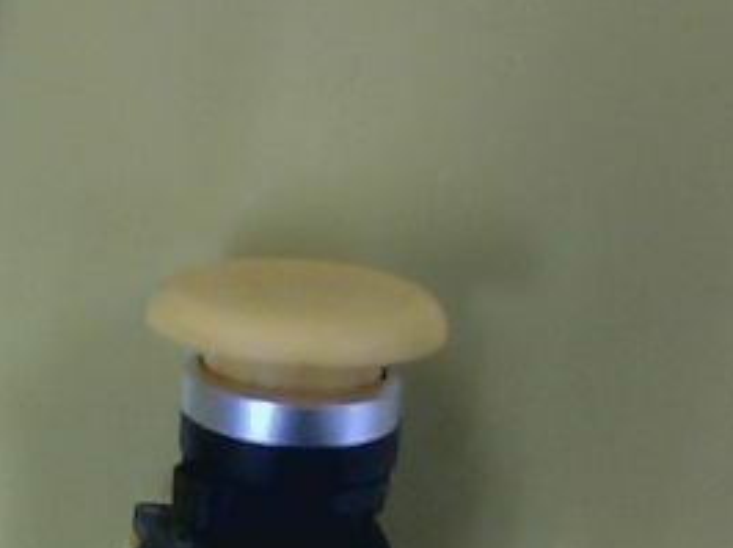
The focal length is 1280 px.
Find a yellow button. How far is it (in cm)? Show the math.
Location: (274, 323)
Endpoints: (152, 327), (445, 327)
Size in the image = 445 - 152 = 293 px
Actual size ~ 3.8 cm
Depth = focal length * actual size / size in the image = 1280 * 3.8 / 293 = 16.6 cm
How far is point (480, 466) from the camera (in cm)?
19.2
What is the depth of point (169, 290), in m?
0.17
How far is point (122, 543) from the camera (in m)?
0.20
